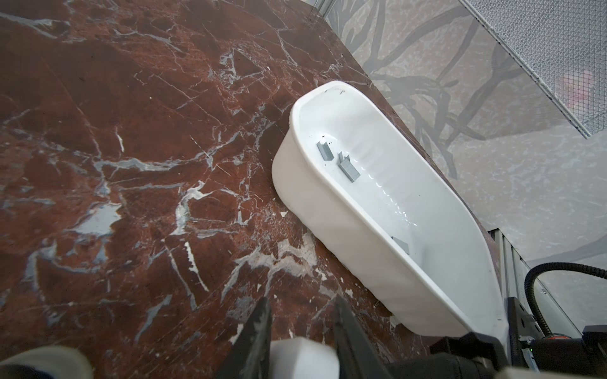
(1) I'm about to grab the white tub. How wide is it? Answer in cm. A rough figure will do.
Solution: approximately 23 centimeters
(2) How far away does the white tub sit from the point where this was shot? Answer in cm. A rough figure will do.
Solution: approximately 15 centimeters
